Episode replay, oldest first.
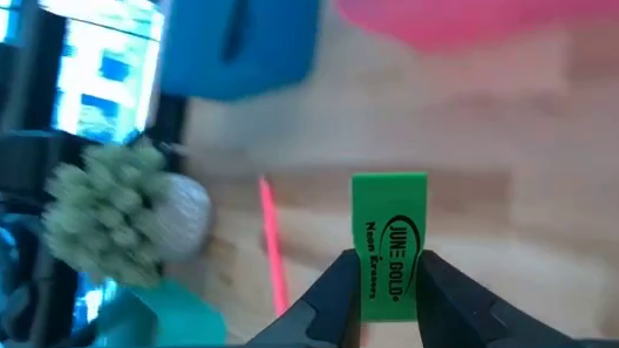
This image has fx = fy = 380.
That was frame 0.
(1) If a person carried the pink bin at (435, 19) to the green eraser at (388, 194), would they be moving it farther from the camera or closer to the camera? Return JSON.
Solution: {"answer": "closer"}
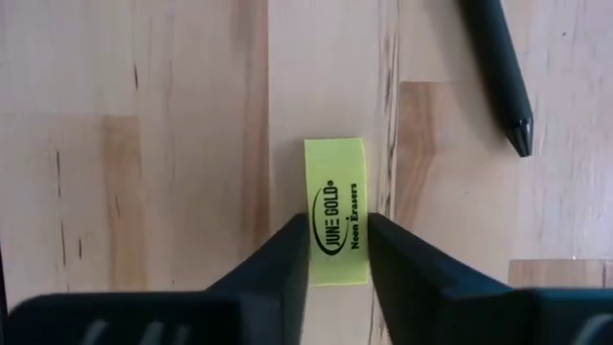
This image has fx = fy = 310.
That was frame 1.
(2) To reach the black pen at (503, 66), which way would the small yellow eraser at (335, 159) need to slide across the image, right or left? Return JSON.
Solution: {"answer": "right"}
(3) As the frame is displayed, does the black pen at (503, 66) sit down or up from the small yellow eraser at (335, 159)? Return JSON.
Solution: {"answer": "up"}
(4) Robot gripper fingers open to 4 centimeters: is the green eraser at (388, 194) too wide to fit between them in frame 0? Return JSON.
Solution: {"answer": false}
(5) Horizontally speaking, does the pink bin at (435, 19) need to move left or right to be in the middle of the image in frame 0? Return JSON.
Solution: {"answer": "left"}
